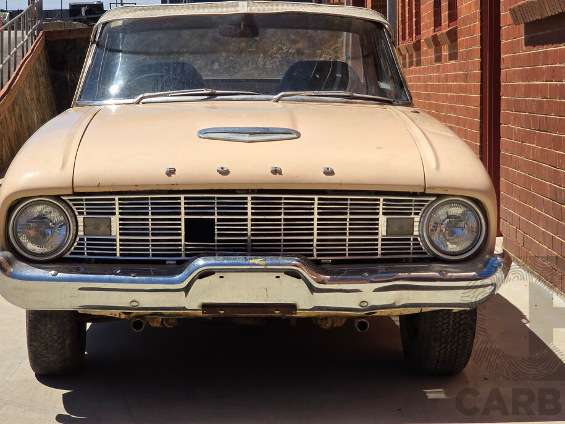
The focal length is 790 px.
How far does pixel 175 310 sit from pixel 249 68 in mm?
1694

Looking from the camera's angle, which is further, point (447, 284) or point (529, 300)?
point (529, 300)

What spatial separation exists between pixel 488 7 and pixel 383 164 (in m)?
4.24

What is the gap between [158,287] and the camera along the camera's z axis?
120 inches

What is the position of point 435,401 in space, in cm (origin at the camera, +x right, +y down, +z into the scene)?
(67, 84, 356)

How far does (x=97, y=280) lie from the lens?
10.1 feet

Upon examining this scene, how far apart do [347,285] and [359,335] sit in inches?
56.6

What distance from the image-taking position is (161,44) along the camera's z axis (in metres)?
4.32

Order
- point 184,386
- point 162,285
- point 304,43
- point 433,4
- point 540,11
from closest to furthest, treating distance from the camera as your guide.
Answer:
point 162,285 < point 184,386 < point 304,43 < point 540,11 < point 433,4

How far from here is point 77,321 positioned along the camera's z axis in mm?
3591

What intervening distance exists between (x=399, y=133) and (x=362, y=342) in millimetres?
1348

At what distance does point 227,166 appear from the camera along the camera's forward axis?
10.3 ft

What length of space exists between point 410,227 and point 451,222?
17 cm

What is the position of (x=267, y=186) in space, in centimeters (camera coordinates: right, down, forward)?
(-6, -10, 312)

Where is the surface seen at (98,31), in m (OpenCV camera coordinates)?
(-1.06, -1.04, 4.51)

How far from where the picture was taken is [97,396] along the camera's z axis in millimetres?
3556

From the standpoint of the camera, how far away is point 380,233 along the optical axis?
128 inches

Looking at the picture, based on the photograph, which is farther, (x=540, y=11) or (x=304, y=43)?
(x=540, y=11)

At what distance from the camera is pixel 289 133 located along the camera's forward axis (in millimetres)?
3388

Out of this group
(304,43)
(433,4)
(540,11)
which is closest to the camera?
(304,43)

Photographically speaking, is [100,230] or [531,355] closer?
[100,230]

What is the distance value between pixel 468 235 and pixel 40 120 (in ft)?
43.0

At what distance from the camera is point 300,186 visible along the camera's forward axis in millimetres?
3118
